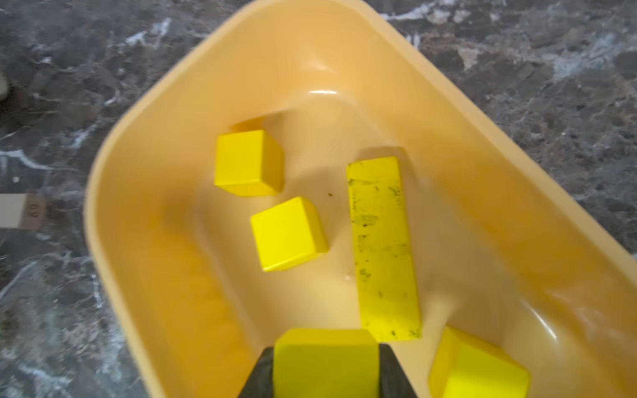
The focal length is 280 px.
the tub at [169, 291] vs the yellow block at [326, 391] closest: The yellow block.
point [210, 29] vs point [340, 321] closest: Point [340, 321].
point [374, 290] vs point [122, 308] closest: Point [122, 308].
